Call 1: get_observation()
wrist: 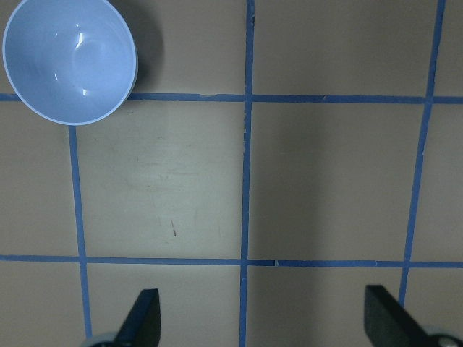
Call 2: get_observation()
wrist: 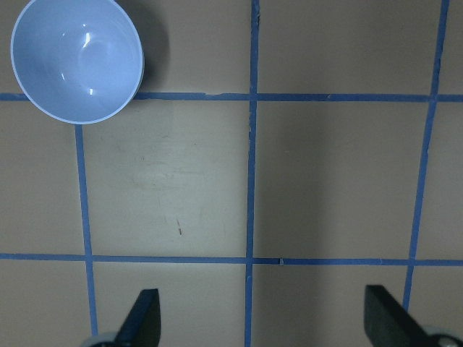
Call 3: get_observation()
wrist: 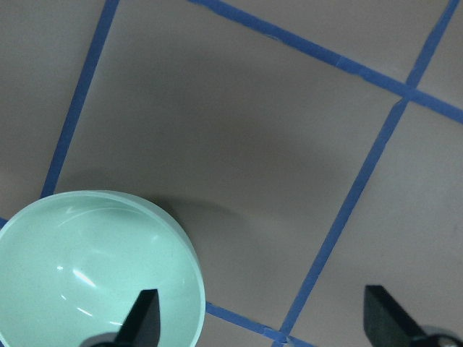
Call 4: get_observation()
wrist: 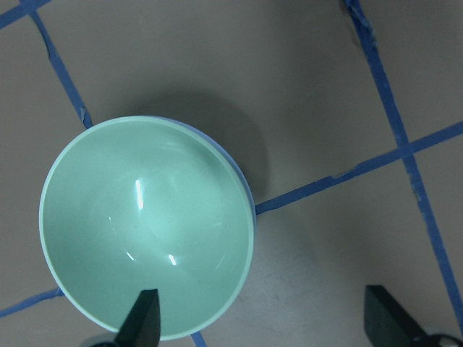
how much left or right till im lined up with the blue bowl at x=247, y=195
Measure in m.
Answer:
left by 0.003
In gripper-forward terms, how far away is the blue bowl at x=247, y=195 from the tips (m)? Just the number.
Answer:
0.069
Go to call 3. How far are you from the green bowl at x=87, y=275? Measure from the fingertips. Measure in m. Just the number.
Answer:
0.180
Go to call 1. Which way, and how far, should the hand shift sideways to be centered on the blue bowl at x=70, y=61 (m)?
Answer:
left by 0.221
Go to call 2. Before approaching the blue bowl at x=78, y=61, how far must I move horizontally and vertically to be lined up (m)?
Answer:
left by 0.213, then up by 0.171
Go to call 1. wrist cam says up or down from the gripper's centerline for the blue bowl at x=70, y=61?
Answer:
up
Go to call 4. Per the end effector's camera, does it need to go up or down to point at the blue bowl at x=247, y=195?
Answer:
up
